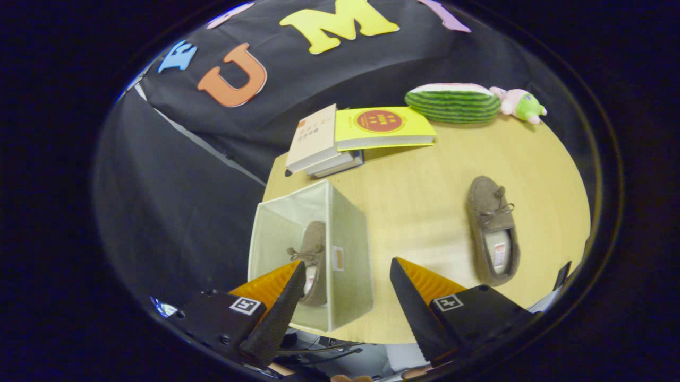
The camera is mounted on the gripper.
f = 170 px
So how far away from us is the storage box at (348,249) in this picture? Answer in meters. Roughly is fine. -> Maybe 0.25 metres.
What's nearer the camera in this picture, the table at (419,186) or the spot at (337,82)? -> That would be the table at (419,186).
How far is the storage box at (348,249) to the table at (419,186)? Answer in meters. Roughly is fine. -> Close to 0.24 metres.
please estimate depth for the spot at (385,291)
Answer in meters. Roughly is fine. -> Looks like 0.27 metres.
Tell me how far into the scene the spot at (322,138) sits, measured from the camera. Answer in meters. Roughly is fine. -> Estimated at 0.44 metres.
How far is the spot at (337,82) to the spot at (385,291)? Answer in meters. Roughly is fine. -> Looks like 0.75 metres.
Tell me how far into the scene the spot at (382,132) sits, measured from the camera. Answer in meters. Roughly is fine. -> It's 0.39 metres away.
